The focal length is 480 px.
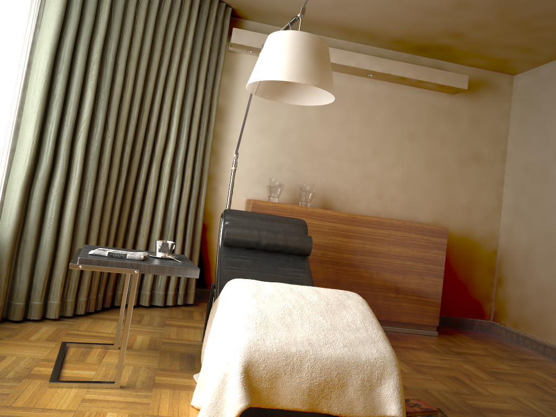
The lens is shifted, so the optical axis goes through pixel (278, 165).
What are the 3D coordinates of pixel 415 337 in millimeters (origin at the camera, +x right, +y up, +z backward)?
(1075, -1353, -3759)

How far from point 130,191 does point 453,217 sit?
2.94m

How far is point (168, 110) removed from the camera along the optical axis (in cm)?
356

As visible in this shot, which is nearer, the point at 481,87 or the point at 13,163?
the point at 13,163

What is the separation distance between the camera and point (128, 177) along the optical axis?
335 centimetres

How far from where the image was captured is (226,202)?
4.13 meters

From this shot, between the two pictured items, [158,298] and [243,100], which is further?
[243,100]

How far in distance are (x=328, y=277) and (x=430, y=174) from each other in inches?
58.2

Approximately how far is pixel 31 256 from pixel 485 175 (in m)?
3.90

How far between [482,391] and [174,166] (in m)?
2.50

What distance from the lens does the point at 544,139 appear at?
4.18 metres

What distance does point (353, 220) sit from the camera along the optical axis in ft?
12.7

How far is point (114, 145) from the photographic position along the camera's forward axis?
3191 millimetres

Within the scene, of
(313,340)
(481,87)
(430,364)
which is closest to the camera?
(313,340)

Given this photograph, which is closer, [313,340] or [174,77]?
[313,340]

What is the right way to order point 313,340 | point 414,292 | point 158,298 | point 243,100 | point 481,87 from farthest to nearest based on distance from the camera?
point 481,87 → point 243,100 → point 414,292 → point 158,298 → point 313,340

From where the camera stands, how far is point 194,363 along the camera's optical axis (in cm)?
245

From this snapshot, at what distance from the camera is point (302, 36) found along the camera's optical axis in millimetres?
2262

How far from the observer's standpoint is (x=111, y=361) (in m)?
2.31

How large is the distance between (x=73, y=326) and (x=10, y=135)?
1.15 meters

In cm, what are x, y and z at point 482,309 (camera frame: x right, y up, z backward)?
(192, -135, -449)

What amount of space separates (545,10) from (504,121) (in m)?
1.52

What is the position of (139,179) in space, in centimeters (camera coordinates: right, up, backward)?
(-99, -10, -343)
